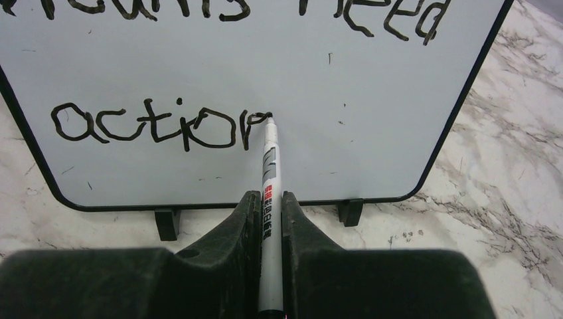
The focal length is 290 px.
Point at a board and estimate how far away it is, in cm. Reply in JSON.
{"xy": [137, 78], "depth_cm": 17.1}
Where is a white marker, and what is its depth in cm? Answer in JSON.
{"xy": [270, 295], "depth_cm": 9.6}
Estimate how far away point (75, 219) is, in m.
0.237
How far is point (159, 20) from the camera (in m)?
0.155
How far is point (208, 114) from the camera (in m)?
0.192
